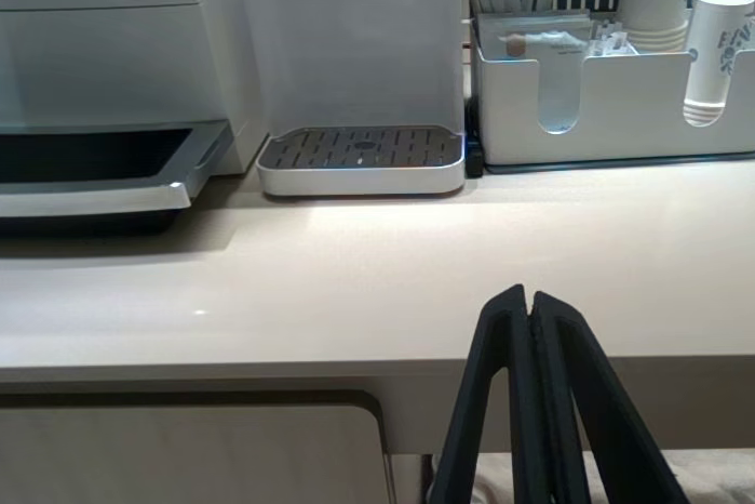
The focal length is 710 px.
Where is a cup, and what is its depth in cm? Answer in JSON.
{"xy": [724, 7], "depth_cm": 61.9}
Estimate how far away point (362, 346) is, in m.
0.481
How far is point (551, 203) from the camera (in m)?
0.631
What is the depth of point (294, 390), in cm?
49.0
